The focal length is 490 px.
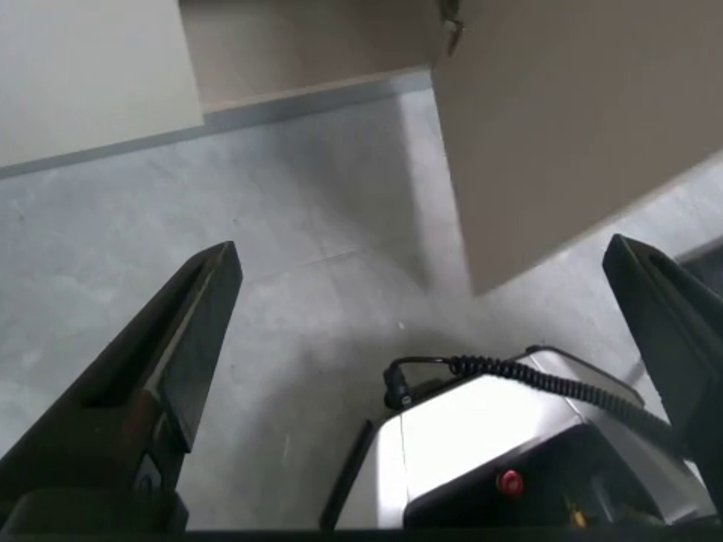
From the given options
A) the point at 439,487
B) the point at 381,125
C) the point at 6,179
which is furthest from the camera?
the point at 381,125

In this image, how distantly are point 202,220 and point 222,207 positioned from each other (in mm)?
38

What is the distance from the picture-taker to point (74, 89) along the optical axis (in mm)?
585

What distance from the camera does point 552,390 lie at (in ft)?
1.783

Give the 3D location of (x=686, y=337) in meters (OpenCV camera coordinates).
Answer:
(0.065, 0.013, 0.094)

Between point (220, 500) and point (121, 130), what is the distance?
531 mm

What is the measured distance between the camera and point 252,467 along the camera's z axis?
71.1 cm

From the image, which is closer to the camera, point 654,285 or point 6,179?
point 654,285

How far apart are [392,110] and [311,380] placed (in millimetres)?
514

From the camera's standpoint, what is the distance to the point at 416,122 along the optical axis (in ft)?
3.037

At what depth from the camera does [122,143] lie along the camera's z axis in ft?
2.525

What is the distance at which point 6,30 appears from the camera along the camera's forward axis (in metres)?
0.487

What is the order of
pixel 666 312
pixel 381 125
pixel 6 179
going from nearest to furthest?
pixel 666 312, pixel 6 179, pixel 381 125

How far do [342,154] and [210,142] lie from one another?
22.4 centimetres

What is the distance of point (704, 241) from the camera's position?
0.961 m

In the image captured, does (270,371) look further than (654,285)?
Yes

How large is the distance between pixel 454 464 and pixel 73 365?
555 millimetres

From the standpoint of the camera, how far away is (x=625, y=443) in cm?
51.3

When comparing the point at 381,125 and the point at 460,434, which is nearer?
the point at 460,434

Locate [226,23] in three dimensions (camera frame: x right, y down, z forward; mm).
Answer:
(-203, -376, 751)

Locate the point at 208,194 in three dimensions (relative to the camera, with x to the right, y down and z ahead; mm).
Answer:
(-248, -125, 814)

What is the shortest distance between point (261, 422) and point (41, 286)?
37.7 cm

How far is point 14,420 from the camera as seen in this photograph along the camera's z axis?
68.3cm
